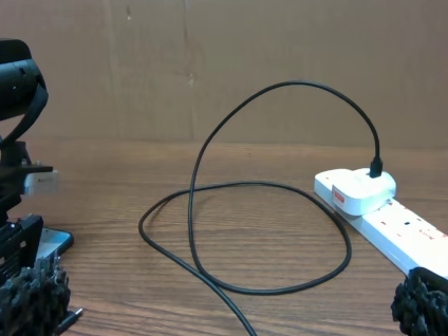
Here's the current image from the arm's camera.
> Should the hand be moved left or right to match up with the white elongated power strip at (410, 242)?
right
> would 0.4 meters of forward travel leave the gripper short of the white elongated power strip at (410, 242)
no
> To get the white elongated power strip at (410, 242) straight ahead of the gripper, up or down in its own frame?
down
